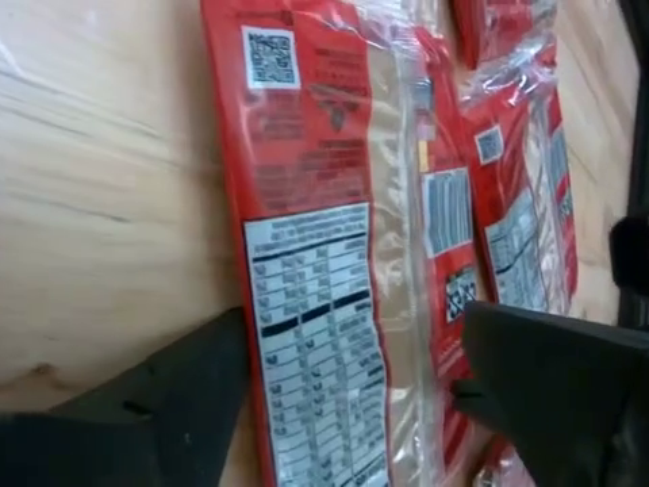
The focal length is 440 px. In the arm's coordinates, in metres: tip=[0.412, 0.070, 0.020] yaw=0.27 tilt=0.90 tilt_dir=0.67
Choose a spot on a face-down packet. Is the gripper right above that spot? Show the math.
Face-down packet: at (335, 271)
Where the gripper would land: (328, 321)
Offset right in the image ≈ 0.003 m
Offset up in the image ≈ 0.013 m
Image right, in the arm's axes = (cos(yaw), sin(yaw)) = (cos(0.27), sin(0.27)) = (0.964, 0.267)
Image up, in the arm's axes = (-sin(yaw), cos(yaw)) = (-0.267, 0.964)
Move = offset right × image right + offset up × image up = 0.003 × (0.964, 0.267) + 0.013 × (-0.267, 0.964) = (-0.001, 0.013) m
New position = tip + move = (0.412, 0.070) + (-0.001, 0.013) = (0.411, 0.083) m
Distance to move = √((-0.001)² + 0.013²) = 0.013 m
Lined up (within 0.02 m)? 0.013 < 0.02, so yes
